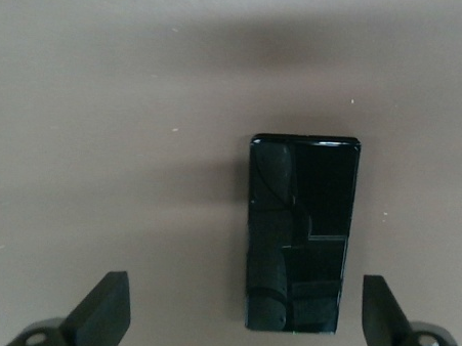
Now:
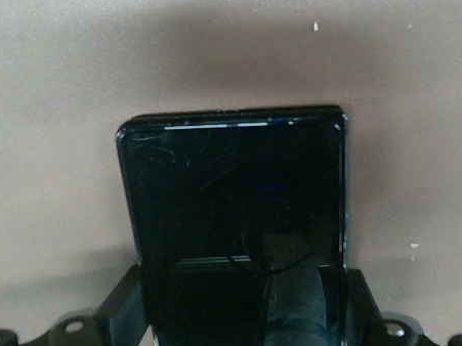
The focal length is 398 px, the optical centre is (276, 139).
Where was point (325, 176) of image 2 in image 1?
[348, 170]
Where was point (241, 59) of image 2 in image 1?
[315, 110]
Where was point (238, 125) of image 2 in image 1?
[311, 142]
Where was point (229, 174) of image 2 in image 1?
[303, 164]
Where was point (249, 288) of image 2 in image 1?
[302, 222]
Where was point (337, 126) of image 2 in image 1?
[355, 147]
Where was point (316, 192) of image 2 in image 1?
[342, 178]
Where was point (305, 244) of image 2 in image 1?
[333, 202]
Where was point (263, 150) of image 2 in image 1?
[321, 155]
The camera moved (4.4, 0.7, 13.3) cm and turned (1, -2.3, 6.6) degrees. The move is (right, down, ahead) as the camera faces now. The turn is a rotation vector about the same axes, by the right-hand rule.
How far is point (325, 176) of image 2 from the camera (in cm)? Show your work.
Same point in image 1: (348, 170)
Lens distortion: small
Without the rotation = (348, 170) rotated by (-1, 2.3, -6.6) degrees = (368, 168)
Disparity in x = 368 - 325 = 43 px
Pixels from centre = 368 - 276 = 92 px
Depth = (focal length × move right - pixels from centre × move ahead) / disparity = (398 × 4.4 - 92 × 13.3) / 43 = (1751.2 - 1223.6) / 43 = 527.6 / 43 = 12.3 cm
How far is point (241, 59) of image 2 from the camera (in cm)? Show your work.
Same point in image 1: (315, 110)
Lens distortion: small
Without the rotation = (315, 110) rotated by (-1, 2.3, -6.6) degrees = (328, 112)
Disparity in x = 328 - 241 = 87 px
Pixels from centre = 328 - 276 = 52 px
Depth = (focal length × move right - pixels from centre × move ahead) / disparity = (398 × 4.4 - 52 × 13.3) / 87 = (1751.2 - 691.6) / 87 = 1059.6 / 87 = 12.2 cm
